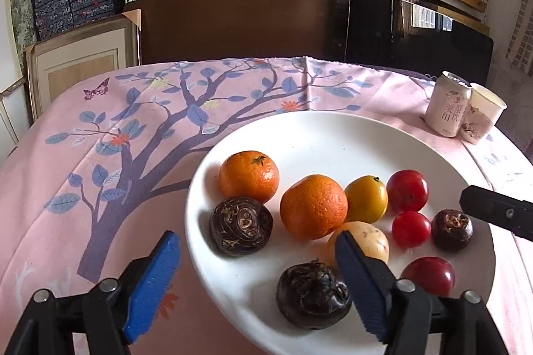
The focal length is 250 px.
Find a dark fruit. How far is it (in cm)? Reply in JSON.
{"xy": [313, 299], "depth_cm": 11.8}
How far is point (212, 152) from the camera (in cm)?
20.6
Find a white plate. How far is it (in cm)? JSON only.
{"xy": [343, 147], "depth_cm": 26.1}
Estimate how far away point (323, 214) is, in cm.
15.2
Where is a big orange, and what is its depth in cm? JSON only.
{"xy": [313, 207], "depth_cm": 15.2}
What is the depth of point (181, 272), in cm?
16.3
